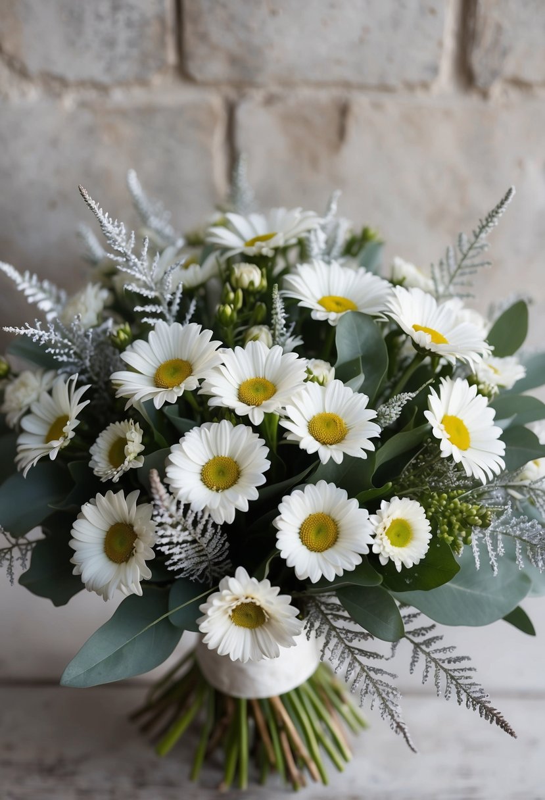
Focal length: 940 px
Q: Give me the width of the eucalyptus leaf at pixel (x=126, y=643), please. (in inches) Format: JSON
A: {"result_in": 1.3}
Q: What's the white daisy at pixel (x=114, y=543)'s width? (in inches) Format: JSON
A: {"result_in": 2.1}
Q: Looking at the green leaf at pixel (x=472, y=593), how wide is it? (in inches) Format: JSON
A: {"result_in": 1.6}
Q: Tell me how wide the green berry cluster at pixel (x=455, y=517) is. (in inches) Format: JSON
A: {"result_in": 1.4}
